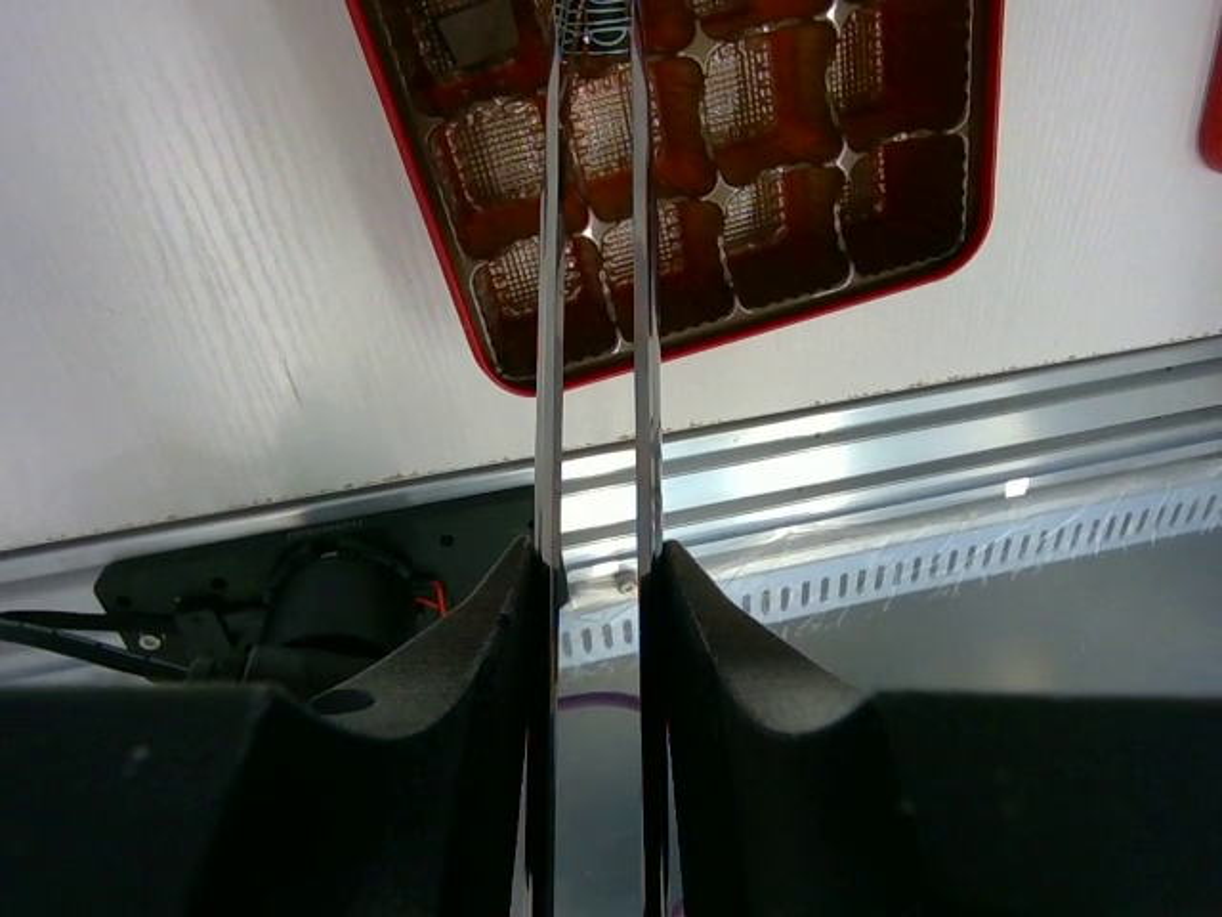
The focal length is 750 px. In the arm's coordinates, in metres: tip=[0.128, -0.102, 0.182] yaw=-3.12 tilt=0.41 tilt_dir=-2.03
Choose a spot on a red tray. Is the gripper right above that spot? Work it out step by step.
Red tray: at (825, 153)
Going straight down, the gripper lands at: (518, 312)
Offset right in the image ≈ 0.101 m
Offset up in the image ≈ 0.057 m
Image right, in the arm's axes = (cos(yaw), sin(yaw)) = (cos(-3.12), sin(-3.12)) = (-1.000, -0.022)
Image up, in the arm's axes = (-sin(yaw), cos(yaw)) = (0.022, -1.000)
Move = offset right × image right + offset up × image up = 0.101 × (-1.000, -0.022) + 0.057 × (0.022, -1.000) = (-0.100, -0.059) m
Target = tip + move = (0.128, -0.102) + (-0.100, -0.059) = (0.028, -0.161) m
Distance to move = √((-0.100)² + (-0.059)²) = 0.116 m
Lined up (within 0.02 m)? 0.116 ≥ 0.02, so no
